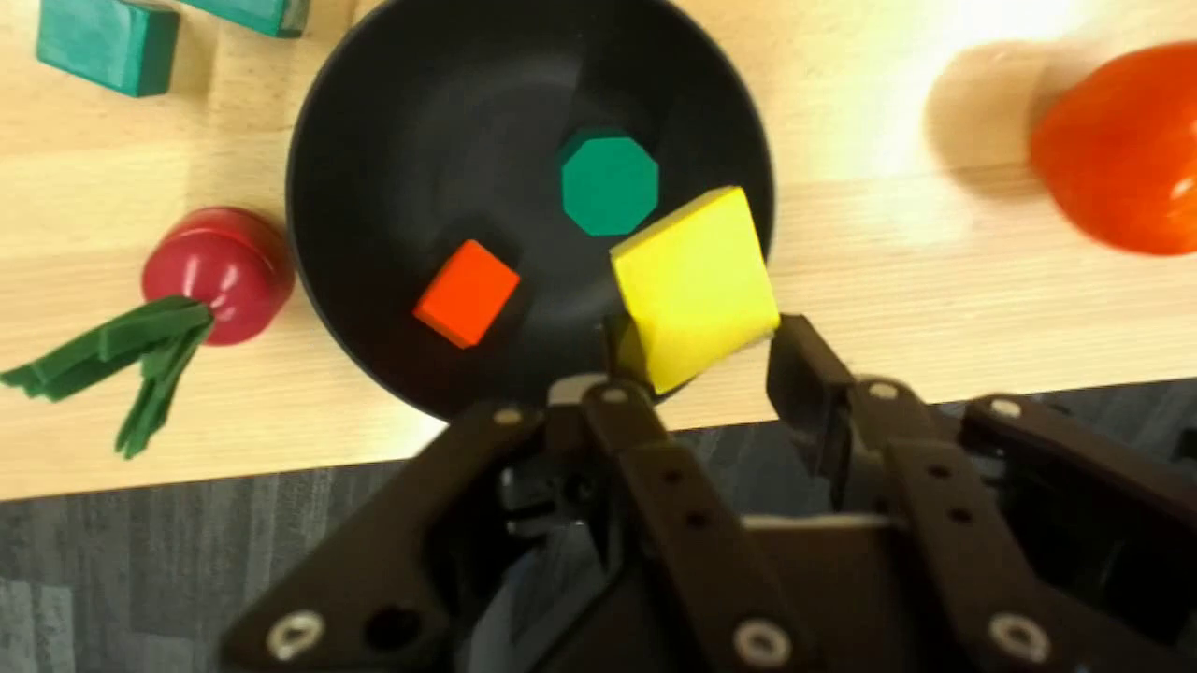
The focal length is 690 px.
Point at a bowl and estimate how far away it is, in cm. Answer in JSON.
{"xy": [374, 150], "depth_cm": 26.6}
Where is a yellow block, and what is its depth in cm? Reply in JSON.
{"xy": [697, 290], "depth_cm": 16.1}
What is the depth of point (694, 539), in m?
0.082
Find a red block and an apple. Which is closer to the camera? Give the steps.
Red block: pixel (468, 292), depth ~ 28.8 cm
Apple: pixel (1127, 150), depth ~ 24.8 cm
Compare the depths: 24.8 < 28.8
Answer: apple
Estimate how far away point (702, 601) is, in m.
0.072
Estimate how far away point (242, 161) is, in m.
0.290
